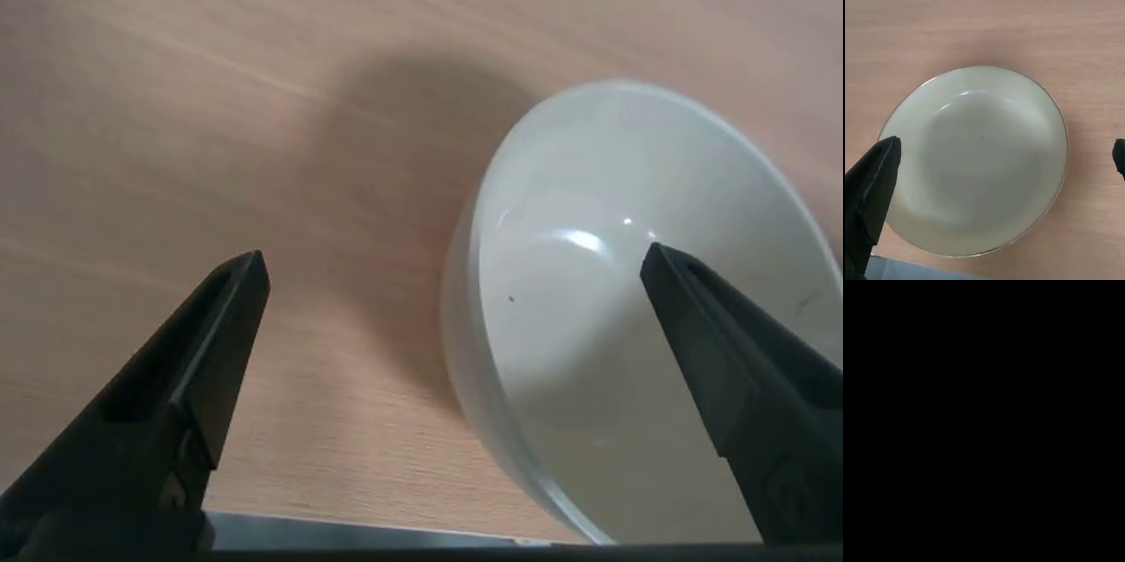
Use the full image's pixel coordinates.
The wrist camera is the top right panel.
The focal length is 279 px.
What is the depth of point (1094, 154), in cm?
17.8
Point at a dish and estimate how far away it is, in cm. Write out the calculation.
Pixel: (976, 162)
Edge pixels: (966, 68), (984, 254)
Span in pixels = √((984 - 966)² + (254 - 68)²) = 187 px
Actual span ≈ 13.0 cm
Distance = focal length × actual span / span in pixels = 279 × 13.0 / 187 = 19.4 cm
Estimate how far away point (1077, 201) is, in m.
0.168
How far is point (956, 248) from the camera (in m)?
0.170
